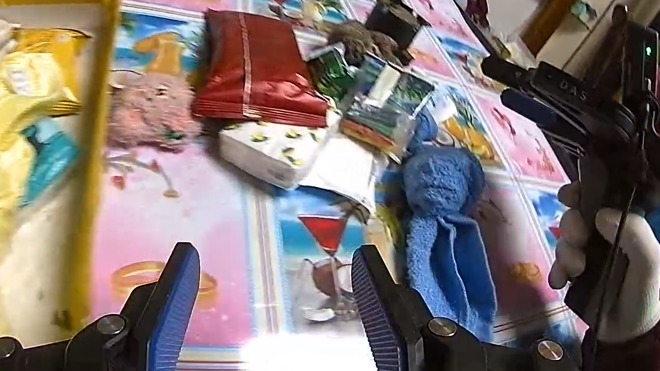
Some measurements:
(1) The gold-rimmed box at (99, 80) should sit in the middle of the final image. Trimming is not allowed, only adding canvas: which side, left or right?
Solution: left
(2) Which side should I shove the blue towel at (446, 216) from, left or right, so it slides out of the frame across the more distant side edge?
Solution: right
(3) If the items were listed from top to bottom as they appear in the image, would the white tissue pack come after the red foil pouch?
Solution: yes
